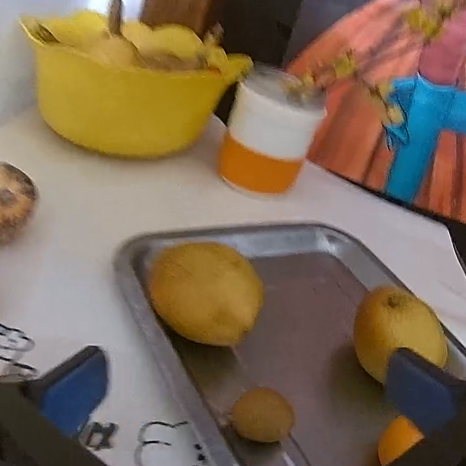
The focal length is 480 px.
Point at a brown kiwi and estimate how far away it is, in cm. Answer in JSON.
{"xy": [262, 414], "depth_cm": 21.1}
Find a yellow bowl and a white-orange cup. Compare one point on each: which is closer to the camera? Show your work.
Yellow bowl: at (121, 100), depth ≈ 35.7 cm
White-orange cup: at (269, 145), depth ≈ 41.3 cm
Compare the depths: 35.7 < 41.3
Answer: yellow bowl
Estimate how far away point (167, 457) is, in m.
0.20
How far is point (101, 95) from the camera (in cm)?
35.2
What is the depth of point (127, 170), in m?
0.41
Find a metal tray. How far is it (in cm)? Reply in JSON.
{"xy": [140, 299], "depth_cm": 26.1}
